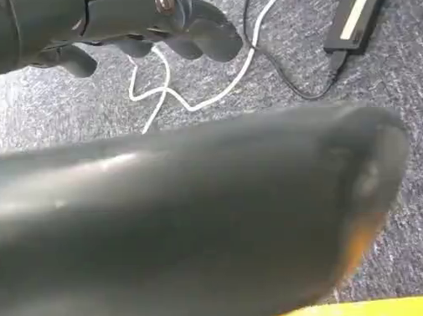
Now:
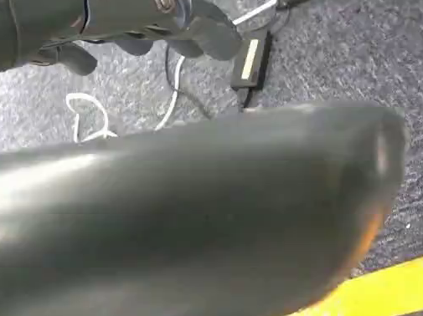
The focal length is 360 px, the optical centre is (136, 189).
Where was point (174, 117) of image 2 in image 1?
[247, 79]
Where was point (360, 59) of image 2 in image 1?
out of view
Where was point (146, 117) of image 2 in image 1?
[213, 75]
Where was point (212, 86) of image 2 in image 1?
[298, 46]
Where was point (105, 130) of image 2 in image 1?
[165, 87]
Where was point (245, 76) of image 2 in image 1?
[345, 36]
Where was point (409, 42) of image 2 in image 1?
out of view
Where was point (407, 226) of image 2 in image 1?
out of view
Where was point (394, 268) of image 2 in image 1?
out of view
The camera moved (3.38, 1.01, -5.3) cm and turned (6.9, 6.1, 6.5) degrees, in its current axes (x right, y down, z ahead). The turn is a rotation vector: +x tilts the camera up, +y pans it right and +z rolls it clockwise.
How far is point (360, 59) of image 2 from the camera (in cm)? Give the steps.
Match in image 1: out of view, so can't triangulate
Depth ≈ 52.8 cm
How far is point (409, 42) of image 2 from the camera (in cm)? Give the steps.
Match in image 1: out of view, so can't triangulate
Depth ≈ 49.6 cm
